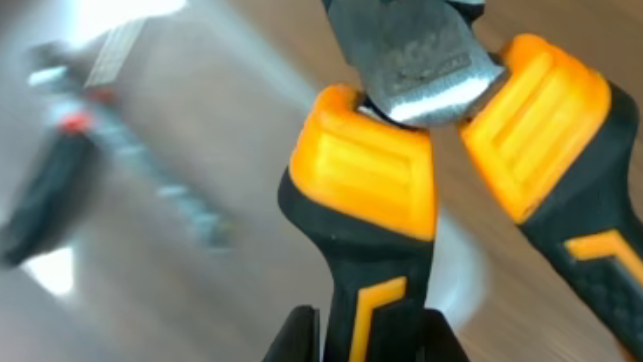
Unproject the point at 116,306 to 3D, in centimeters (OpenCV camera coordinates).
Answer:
(-10.9, 6.7, 32.2)

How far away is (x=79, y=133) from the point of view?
1.051 feet

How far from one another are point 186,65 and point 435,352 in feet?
0.882

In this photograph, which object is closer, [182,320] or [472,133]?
[472,133]

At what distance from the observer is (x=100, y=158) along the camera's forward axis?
320mm

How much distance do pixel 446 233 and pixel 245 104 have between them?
130 mm

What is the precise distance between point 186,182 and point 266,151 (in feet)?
0.154

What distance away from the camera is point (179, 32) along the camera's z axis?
31.4 centimetres

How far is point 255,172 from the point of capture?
0.313 metres

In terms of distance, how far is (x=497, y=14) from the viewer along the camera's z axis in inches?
11.80

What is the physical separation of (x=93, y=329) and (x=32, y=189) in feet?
0.270

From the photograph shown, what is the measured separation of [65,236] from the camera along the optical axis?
0.323 m

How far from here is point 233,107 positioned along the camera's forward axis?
31.3 centimetres

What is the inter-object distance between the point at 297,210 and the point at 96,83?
28.1 centimetres

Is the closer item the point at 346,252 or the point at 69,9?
the point at 346,252

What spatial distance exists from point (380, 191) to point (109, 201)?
28.1 centimetres

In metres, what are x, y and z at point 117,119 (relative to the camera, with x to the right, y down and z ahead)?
(-0.111, -0.034, 0.319)

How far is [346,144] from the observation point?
68mm

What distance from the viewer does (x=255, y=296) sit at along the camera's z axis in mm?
315

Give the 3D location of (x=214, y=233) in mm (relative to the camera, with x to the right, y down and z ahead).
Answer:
(-57, 28, 316)

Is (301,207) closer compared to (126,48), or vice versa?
(301,207)
